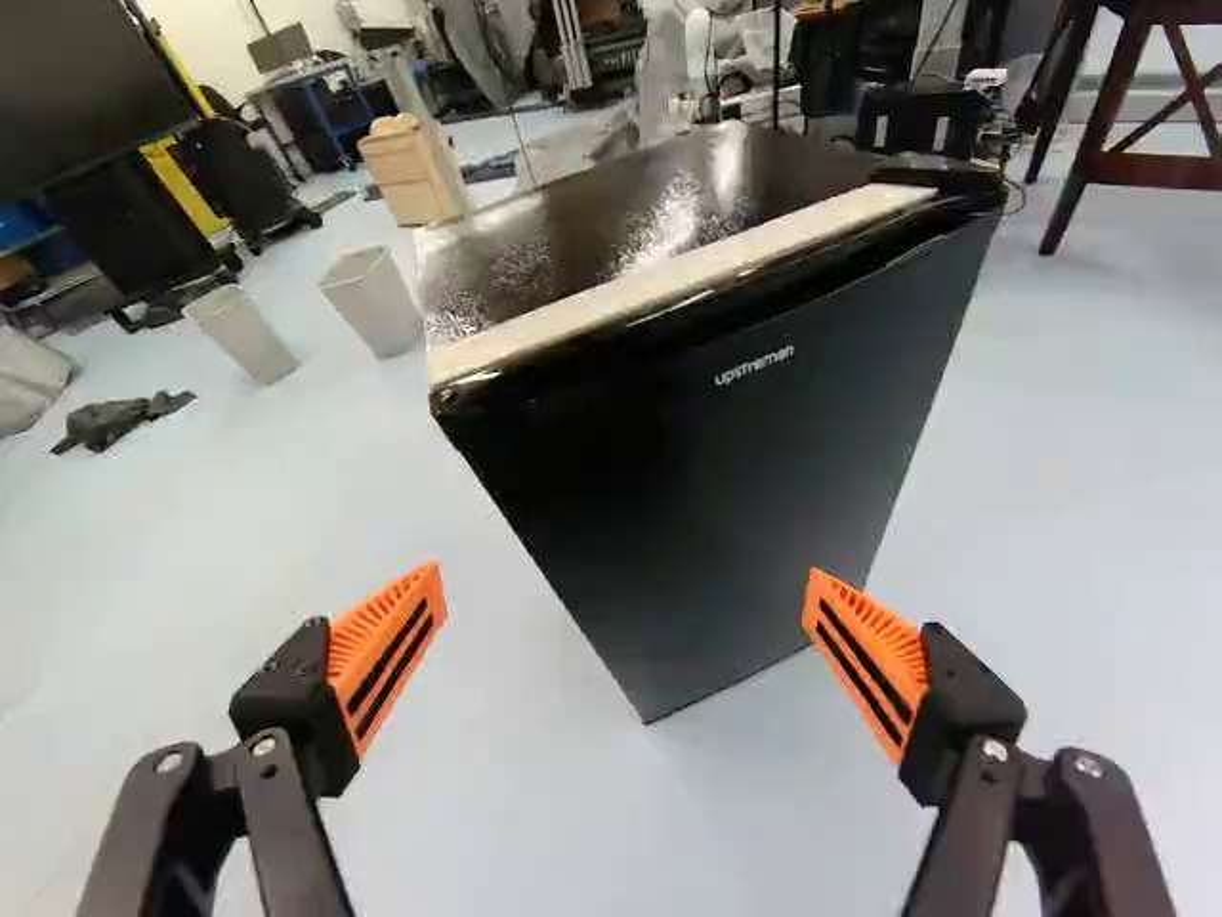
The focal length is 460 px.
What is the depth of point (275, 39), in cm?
421.5
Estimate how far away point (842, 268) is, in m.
0.345
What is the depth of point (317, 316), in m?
2.510
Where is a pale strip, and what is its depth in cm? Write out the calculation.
Pixel: (625, 297)
Edge pixels: (429, 370), (923, 187)
Span in the image = √((923 - 429)² + (370 - 187)²) = 527 px
Actual span ≈ 42.3 cm
Distance from the camera = focal length × actual span / span in the image = 460 × 42.3 / 527 = 36.9 cm
